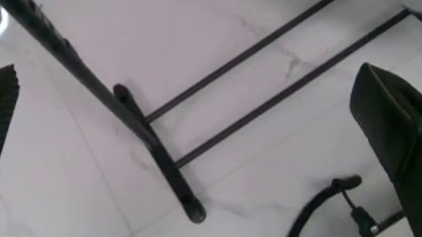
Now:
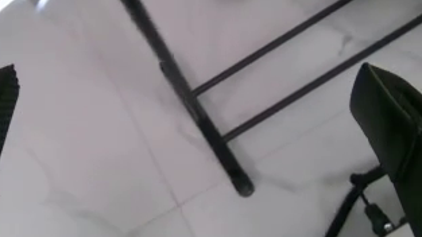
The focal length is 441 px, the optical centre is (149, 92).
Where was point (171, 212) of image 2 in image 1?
out of view
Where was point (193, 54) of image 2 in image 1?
[145, 81]
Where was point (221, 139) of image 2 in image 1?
[174, 165]
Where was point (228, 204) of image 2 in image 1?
[181, 231]
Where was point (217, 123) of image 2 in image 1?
[170, 149]
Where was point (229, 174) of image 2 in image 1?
[182, 201]
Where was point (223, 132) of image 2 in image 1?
[175, 158]
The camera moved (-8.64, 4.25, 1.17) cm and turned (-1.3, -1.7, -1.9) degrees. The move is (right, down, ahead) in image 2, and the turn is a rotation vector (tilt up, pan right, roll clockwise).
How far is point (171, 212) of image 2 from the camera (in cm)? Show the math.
In image 1: out of view, so can't triangulate
Estimated depth ≈ 103.6 cm
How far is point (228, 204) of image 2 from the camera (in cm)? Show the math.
In image 1: (181, 231)
Lens distortion: small
Without the rotation = (181, 231) rotated by (1.3, 1.7, 1.9) degrees = (189, 222)
Disparity in x = 189 − 228 = -39 px
Pixels from centre = 189 − 149 = 40 px
Depth = (focal length × move right − pixels from centre × move ahead) / disparity = (441 × (-8.64) − 40 × 1.17) / (-39) = (-3810.24 − 46.8) / (-39) = -3857.04 / (-39) = 98.9 cm
